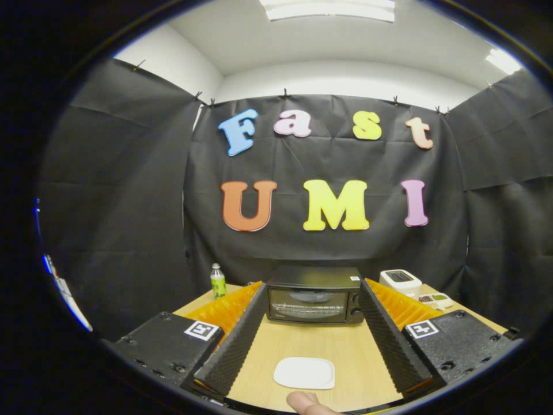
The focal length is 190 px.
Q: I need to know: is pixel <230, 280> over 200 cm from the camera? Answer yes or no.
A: No.
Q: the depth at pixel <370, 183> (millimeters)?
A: That's 960 mm.
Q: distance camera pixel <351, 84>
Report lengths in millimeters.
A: Estimated at 1118 mm.
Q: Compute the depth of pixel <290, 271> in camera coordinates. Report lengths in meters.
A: It's roughly 0.683 m from the lens.
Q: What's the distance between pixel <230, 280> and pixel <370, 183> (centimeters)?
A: It's about 102.0 cm.
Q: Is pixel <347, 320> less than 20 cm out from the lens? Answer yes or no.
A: No.
